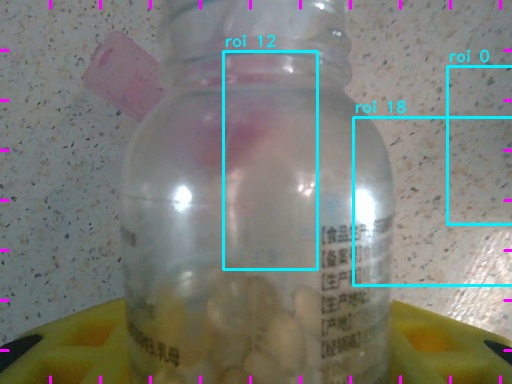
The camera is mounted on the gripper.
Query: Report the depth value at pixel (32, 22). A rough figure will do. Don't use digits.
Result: Nineteen centimetres
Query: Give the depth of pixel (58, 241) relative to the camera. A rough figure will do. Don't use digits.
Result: Seventeen centimetres
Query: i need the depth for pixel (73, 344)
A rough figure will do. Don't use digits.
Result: Six centimetres
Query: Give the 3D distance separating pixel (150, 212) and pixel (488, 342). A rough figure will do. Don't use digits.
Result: Seven centimetres
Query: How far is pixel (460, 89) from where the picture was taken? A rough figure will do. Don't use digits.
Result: Sixteen centimetres
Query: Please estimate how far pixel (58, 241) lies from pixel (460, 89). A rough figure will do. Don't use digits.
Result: Twenty-three centimetres
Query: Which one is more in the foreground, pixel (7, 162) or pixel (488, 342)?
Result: Pixel (488, 342)
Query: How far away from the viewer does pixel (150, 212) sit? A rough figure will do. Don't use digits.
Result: Five centimetres
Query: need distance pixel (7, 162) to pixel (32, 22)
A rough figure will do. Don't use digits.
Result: Nine centimetres
